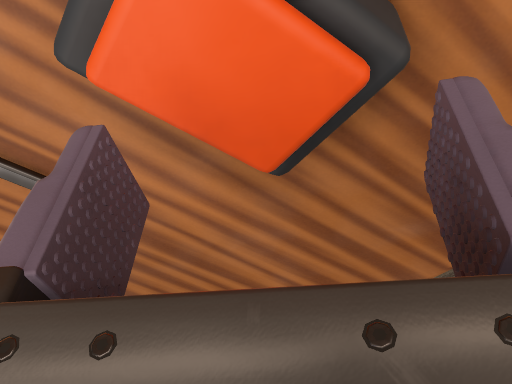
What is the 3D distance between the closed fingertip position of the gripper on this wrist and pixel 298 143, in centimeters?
4.8

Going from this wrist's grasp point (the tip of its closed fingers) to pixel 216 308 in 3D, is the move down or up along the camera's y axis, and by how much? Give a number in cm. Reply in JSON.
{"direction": "down", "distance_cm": 3.1}

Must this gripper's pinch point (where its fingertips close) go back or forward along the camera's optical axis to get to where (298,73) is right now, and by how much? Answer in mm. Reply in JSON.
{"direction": "forward", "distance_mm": 20}

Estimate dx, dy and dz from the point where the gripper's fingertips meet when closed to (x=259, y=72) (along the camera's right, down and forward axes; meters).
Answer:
(-0.003, -0.031, 0.020)

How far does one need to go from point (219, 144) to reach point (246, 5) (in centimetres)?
6.1

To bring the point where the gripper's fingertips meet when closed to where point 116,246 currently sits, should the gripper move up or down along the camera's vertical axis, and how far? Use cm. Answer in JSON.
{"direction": "down", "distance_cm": 2.9}

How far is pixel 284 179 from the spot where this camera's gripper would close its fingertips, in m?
0.147

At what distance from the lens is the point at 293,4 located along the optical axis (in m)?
0.145

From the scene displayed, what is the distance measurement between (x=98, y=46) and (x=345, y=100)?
92 mm

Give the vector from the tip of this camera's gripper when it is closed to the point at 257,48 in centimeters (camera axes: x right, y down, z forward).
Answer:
(-0.4, -3.7, 1.3)

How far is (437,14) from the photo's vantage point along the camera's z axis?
0.190 m

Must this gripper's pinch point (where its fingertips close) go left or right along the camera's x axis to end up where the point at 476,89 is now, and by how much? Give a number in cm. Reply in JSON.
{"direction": "right", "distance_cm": 4.9}

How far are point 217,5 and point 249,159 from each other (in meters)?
0.069

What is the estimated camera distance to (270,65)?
0.487 feet

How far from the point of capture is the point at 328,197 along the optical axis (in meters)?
0.289

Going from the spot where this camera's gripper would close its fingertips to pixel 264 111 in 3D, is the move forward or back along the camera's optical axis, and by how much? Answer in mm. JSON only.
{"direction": "forward", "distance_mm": 33}

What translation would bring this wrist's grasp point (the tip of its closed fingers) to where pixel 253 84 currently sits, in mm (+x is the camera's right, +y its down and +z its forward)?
(-6, -27, 24)

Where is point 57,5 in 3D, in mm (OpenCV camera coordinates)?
(-93, -87, 195)

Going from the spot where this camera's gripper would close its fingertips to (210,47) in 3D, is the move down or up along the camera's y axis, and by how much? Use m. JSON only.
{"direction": "up", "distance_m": 0.037}

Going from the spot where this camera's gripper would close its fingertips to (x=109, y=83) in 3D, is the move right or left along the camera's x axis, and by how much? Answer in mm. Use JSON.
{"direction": "left", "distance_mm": 60}
